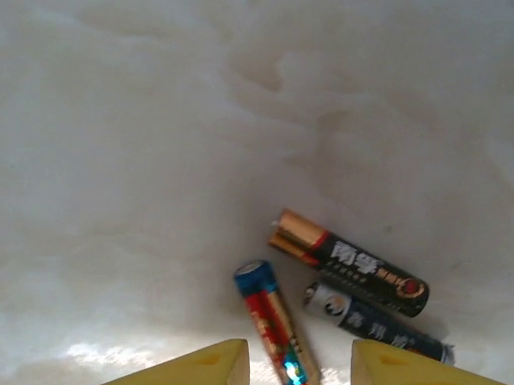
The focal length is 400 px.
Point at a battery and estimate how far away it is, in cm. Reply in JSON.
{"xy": [373, 279], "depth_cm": 9.8}
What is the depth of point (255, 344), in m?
0.110
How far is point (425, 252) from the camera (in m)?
0.107
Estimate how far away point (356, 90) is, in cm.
9.9
